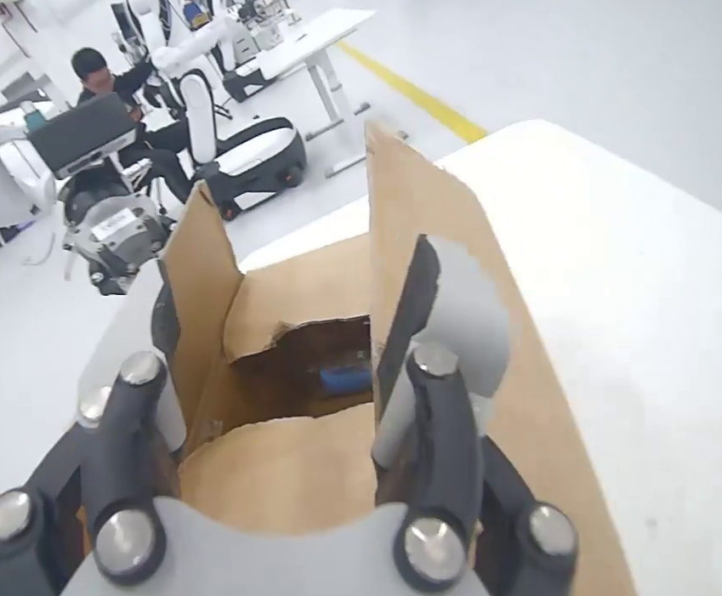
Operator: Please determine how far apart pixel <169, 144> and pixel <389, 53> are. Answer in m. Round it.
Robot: 2.0 meters.
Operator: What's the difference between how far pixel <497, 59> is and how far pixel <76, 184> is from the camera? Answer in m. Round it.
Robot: 2.1 meters.
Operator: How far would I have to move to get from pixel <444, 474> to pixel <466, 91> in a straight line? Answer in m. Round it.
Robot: 2.5 meters.
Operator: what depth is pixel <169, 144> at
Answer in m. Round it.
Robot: 2.1 meters.
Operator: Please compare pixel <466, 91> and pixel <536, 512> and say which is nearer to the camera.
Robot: Pixel <536, 512>.
